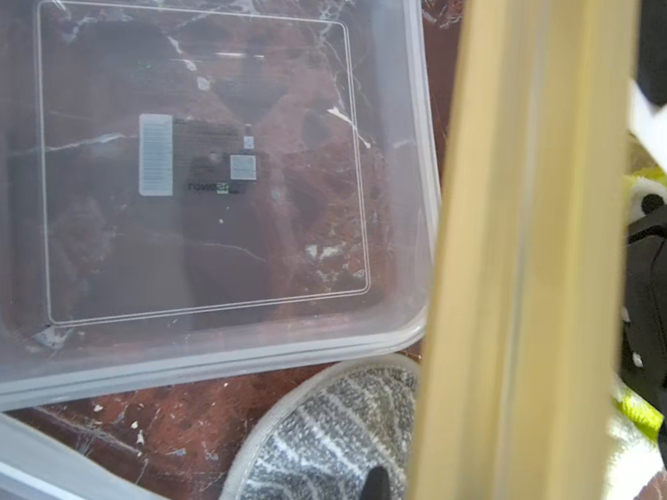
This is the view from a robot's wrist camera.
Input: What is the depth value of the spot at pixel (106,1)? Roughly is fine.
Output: Roughly 22 centimetres.
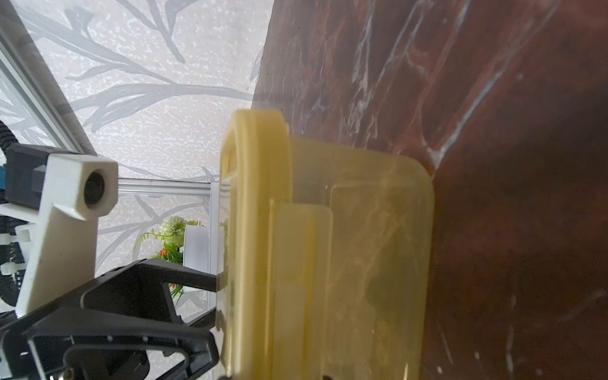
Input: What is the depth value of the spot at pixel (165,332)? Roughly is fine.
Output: Roughly 13 centimetres.
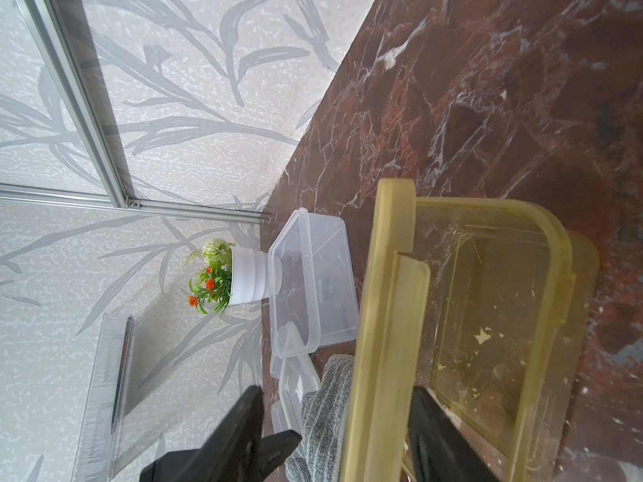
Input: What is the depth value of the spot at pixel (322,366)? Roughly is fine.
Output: Roughly 43 centimetres.
